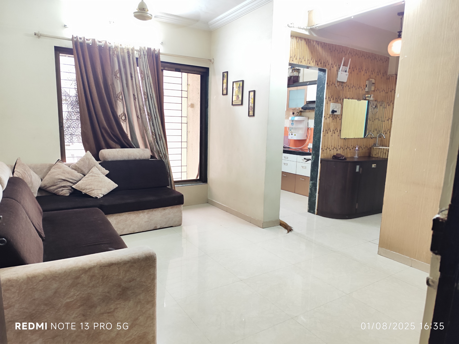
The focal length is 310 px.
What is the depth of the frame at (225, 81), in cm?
445.7
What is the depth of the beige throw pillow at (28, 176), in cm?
319.9
